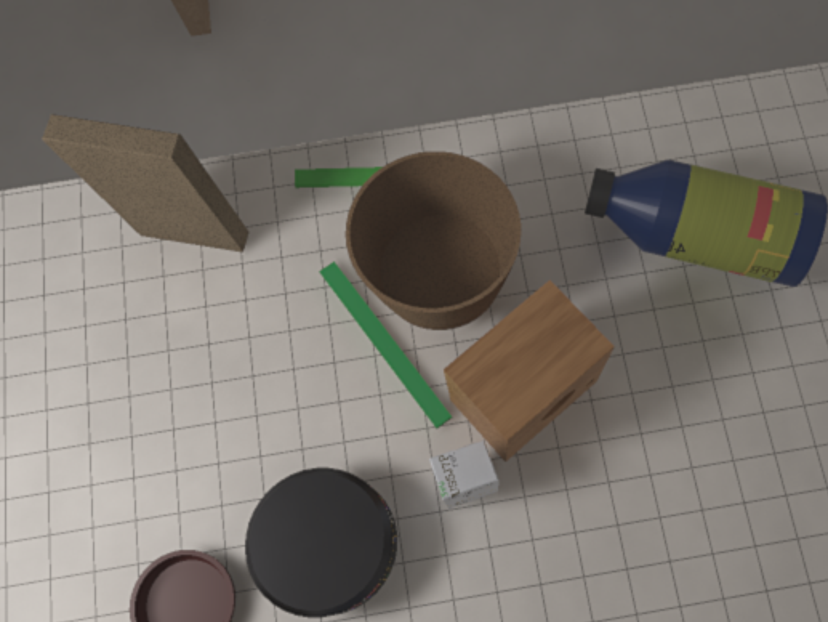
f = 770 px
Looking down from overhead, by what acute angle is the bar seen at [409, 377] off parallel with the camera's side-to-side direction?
55°

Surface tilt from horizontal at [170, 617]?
0°

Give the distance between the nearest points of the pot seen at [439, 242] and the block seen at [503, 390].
2 cm

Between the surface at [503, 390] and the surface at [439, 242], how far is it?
15 cm

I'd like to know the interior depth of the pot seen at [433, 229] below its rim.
6 cm

